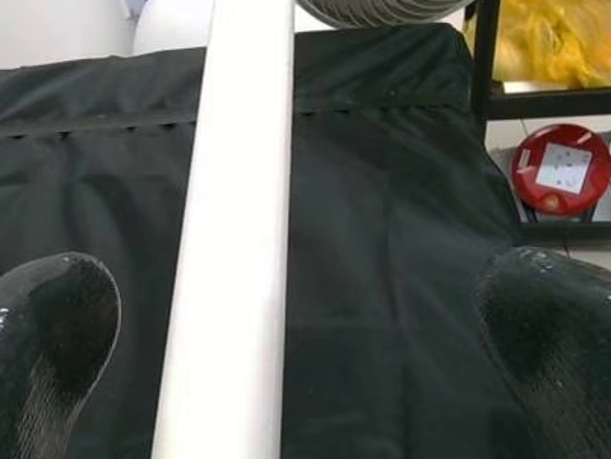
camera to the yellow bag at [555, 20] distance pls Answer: approximately 0.985 m
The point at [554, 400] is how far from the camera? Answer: approximately 0.085 m
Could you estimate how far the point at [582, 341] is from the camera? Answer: approximately 0.079 m
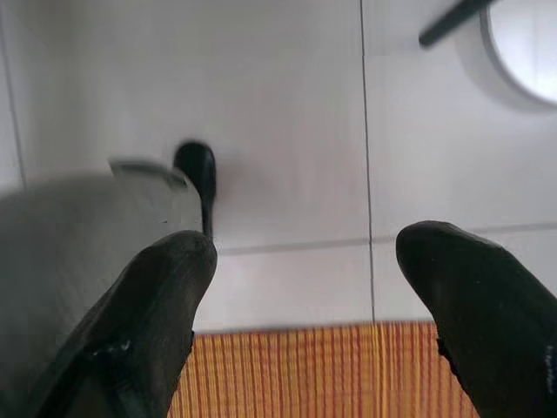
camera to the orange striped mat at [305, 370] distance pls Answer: approximately 0.619 m
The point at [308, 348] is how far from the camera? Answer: approximately 0.622 m
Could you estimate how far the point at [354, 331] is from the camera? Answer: approximately 0.621 m
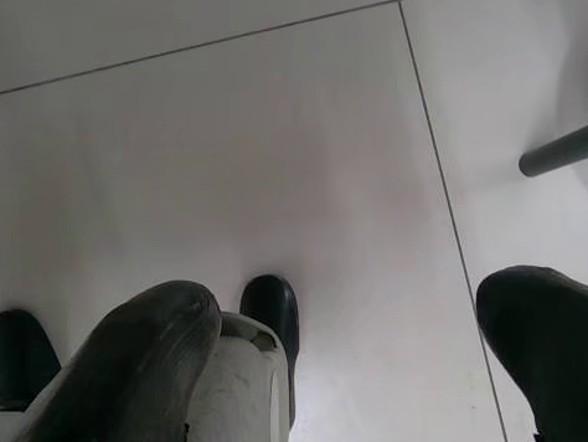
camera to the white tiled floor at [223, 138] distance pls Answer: approximately 0.627 m
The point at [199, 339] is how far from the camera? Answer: approximately 0.089 m
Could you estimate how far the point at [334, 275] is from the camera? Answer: approximately 0.617 m
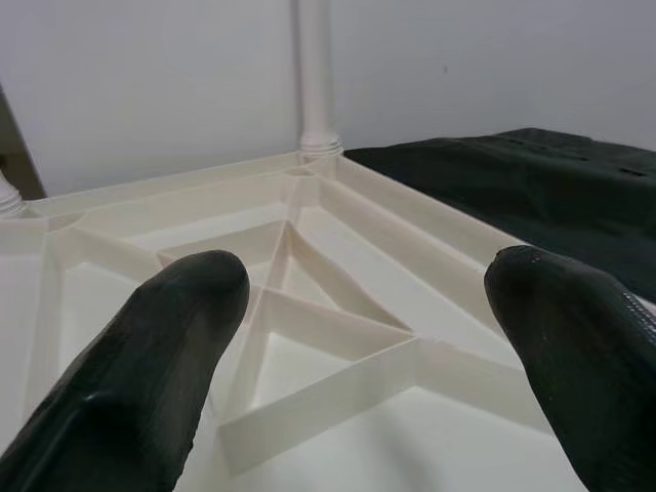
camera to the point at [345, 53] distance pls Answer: approximately 0.476 m
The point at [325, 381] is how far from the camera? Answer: approximately 0.181 m
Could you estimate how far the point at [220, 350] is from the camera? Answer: approximately 0.089 m
